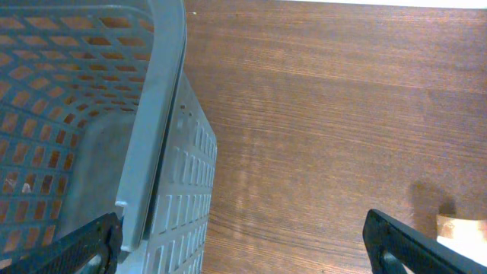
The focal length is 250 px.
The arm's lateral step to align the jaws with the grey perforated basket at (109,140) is 8.6 in to the left.
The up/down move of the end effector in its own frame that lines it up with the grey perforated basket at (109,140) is 4.2 in down.
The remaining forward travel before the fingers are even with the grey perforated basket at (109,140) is 11.1 in.
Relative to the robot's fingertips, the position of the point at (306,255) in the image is lower.
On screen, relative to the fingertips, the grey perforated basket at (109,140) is higher.
